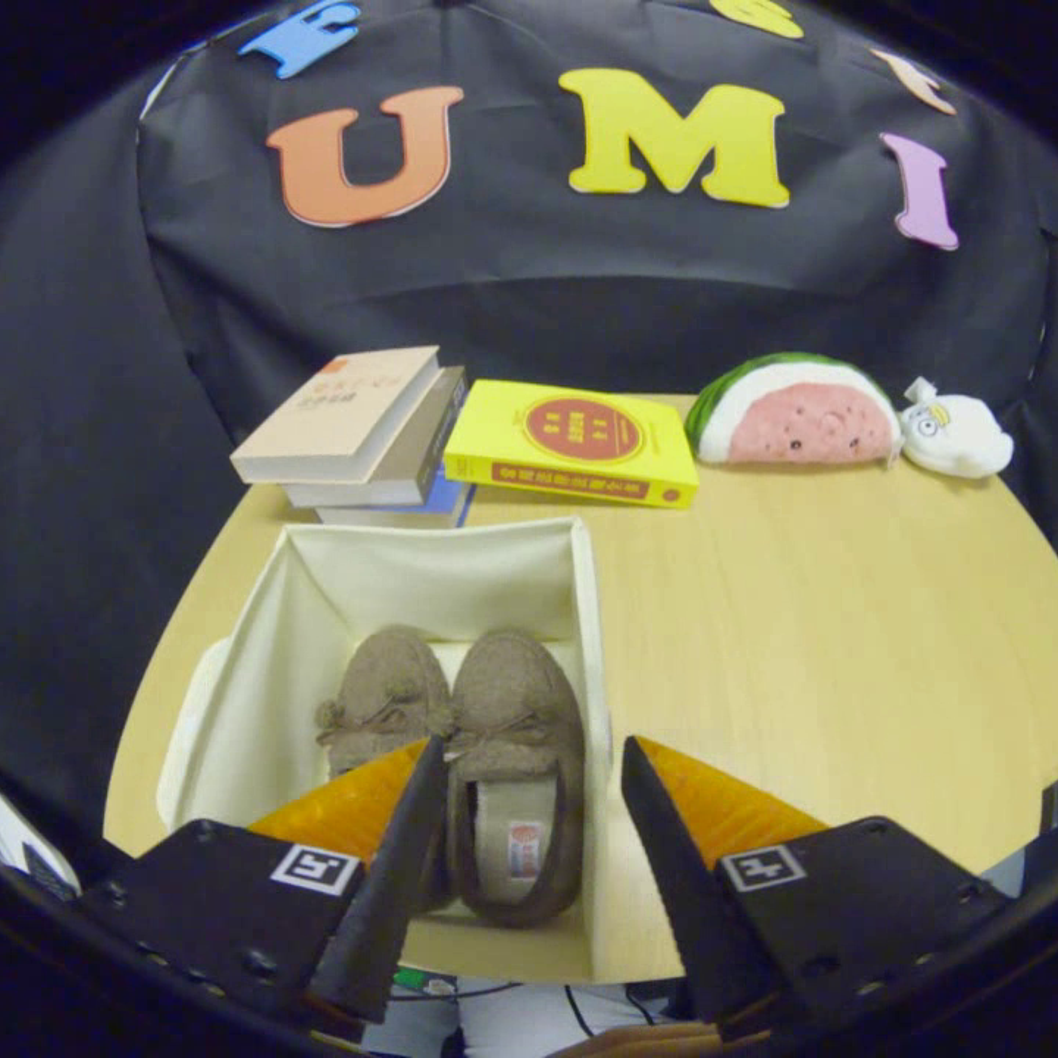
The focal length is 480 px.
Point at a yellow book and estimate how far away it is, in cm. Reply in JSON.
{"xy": [544, 438], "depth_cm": 49.7}
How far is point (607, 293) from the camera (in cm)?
67.3
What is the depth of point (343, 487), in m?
0.440
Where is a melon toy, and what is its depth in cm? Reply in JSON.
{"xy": [792, 409], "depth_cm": 48.5}
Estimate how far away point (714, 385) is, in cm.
54.4
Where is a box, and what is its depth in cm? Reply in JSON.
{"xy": [453, 582], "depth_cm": 28.5}
